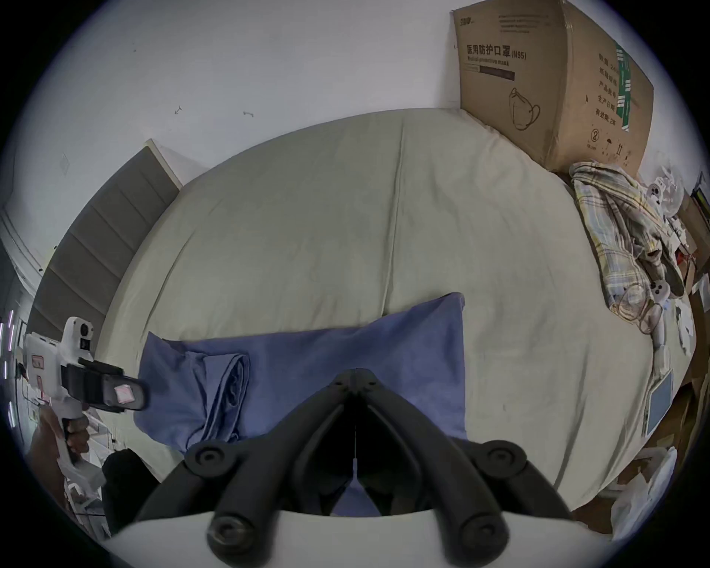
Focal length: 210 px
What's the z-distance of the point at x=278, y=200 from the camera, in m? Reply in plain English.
0.395 m.
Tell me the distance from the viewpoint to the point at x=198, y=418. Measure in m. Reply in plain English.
It's 0.171 m away.
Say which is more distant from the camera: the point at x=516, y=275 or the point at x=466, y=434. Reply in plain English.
The point at x=516, y=275 is the farther one.
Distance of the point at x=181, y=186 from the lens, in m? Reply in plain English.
Roughly 0.863 m from the viewpoint.
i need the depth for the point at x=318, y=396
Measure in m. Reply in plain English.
I'd estimate 0.079 m.
